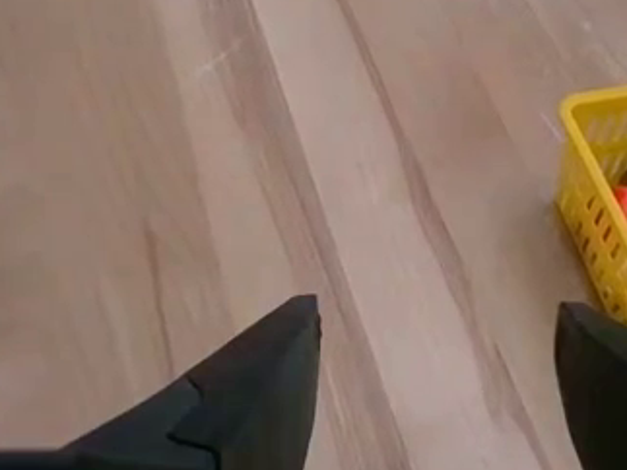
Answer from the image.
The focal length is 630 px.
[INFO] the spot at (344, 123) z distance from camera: 11 in
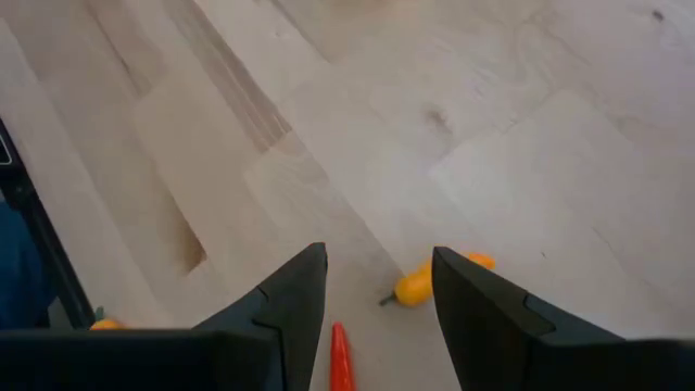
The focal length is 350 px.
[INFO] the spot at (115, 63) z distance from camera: 11 in
